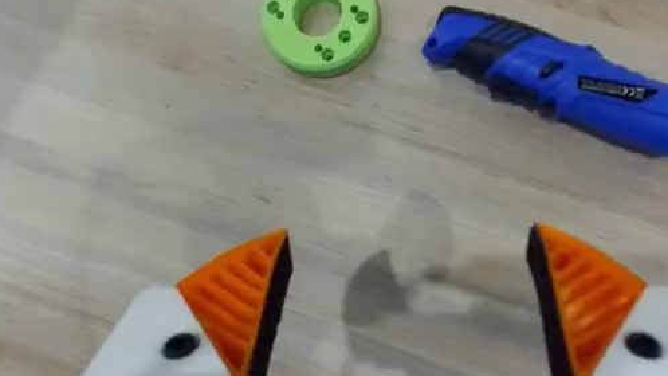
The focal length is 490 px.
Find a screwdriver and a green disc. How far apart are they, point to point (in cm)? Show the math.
Screwdriver: pixel (547, 74), depth ≈ 33.2 cm
Green disc: pixel (325, 55), depth ≈ 37.1 cm
Difference in the image plane ≈ 15.8 cm
Depth difference = 37.1 - 33.2 = 3.9 cm
Total distance = sqrt(difference in the image plane^2 + depth difference^2) = sqrt(15.8^2 + 3.9^2) = 16.3 cm
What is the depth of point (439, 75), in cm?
37.8
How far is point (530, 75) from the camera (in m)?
0.336
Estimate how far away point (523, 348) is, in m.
0.356
